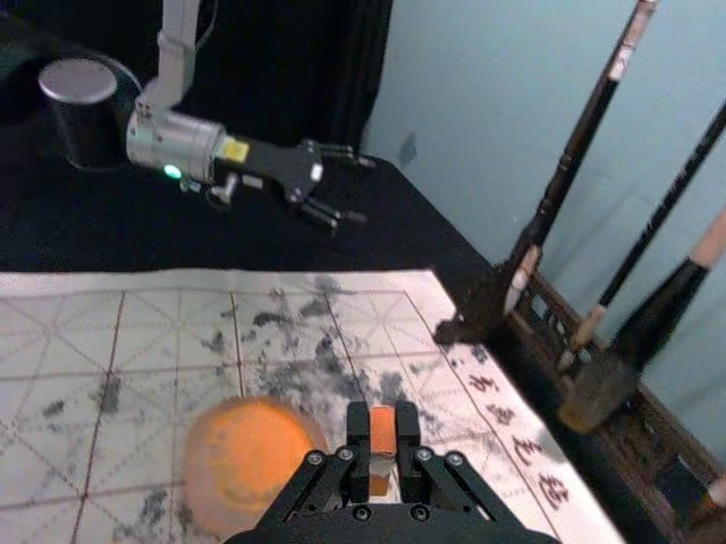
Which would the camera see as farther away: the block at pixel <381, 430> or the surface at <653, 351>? The surface at <653, 351>.
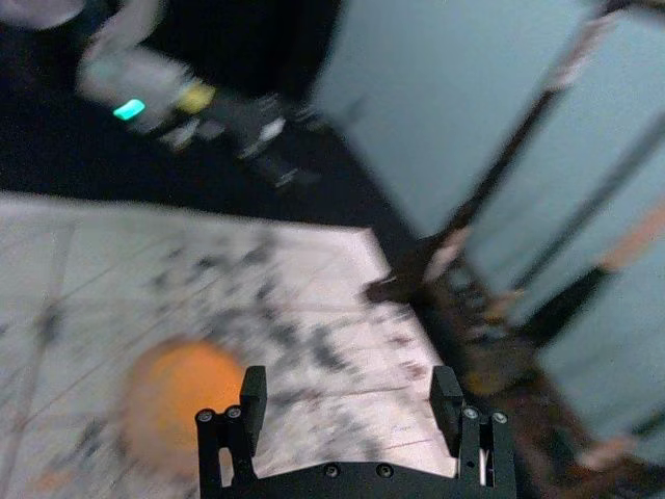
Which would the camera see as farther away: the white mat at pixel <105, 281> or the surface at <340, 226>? The surface at <340, 226>.
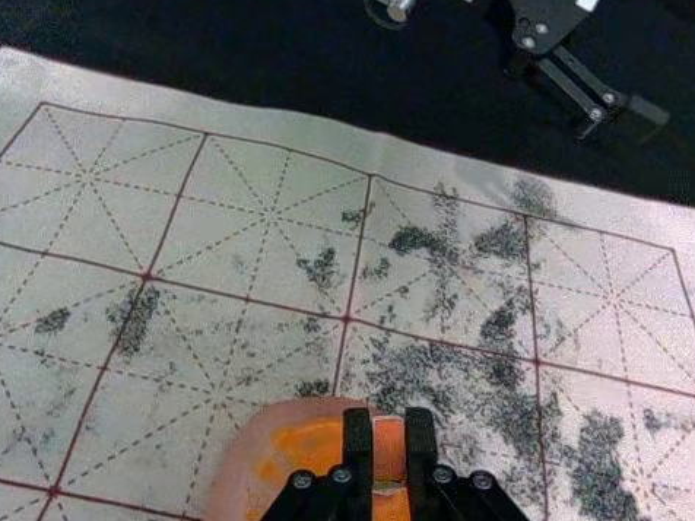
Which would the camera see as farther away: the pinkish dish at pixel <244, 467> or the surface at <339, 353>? The surface at <339, 353>.
